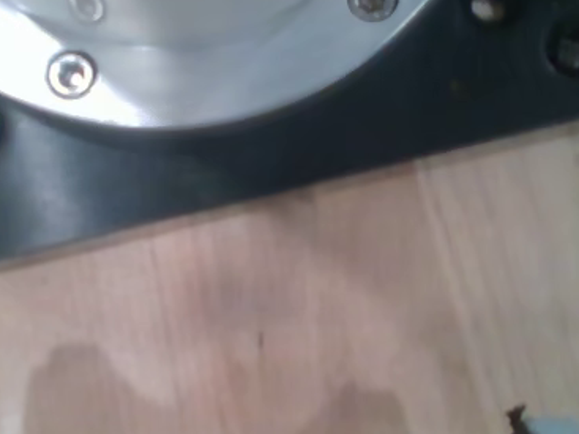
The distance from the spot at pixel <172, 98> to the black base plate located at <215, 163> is 1.6 cm.
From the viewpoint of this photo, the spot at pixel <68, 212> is 17.3 cm away.
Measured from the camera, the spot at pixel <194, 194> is 17.3 cm away.
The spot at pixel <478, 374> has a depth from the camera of 17.1 cm.
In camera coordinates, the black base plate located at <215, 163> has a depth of 17.3 cm.
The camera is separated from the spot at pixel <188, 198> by 17.3 cm.
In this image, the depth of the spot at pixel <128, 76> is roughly 16.4 cm.
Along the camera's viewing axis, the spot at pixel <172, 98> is 16.3 cm out.
